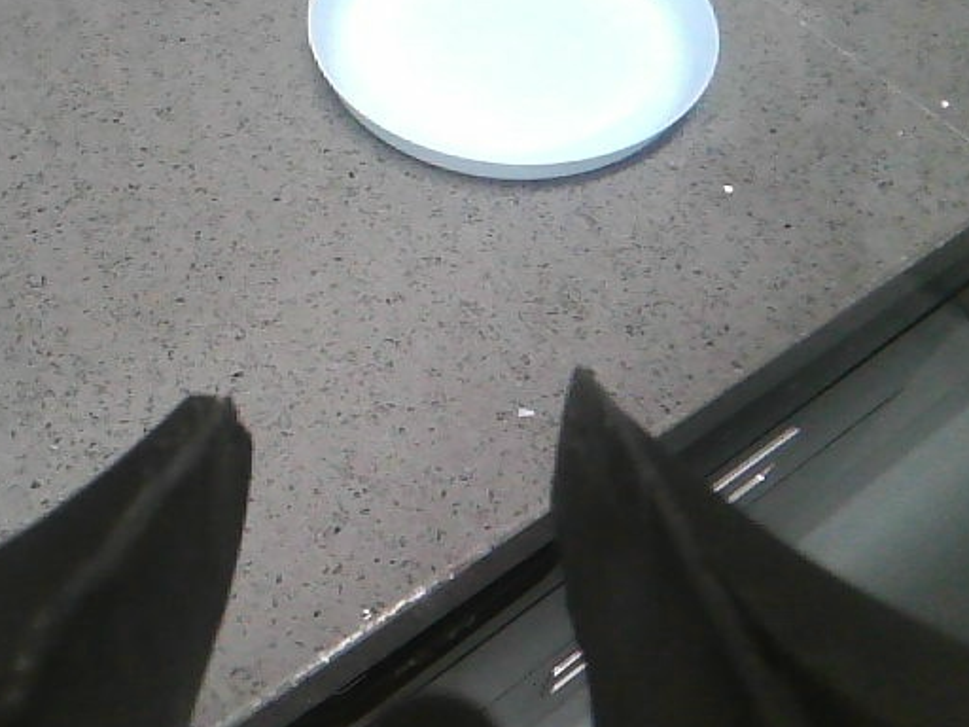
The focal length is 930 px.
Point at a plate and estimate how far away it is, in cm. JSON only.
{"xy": [521, 40], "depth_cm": 43.7}
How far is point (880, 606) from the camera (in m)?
0.074
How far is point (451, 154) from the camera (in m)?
0.374
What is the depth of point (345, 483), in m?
0.305
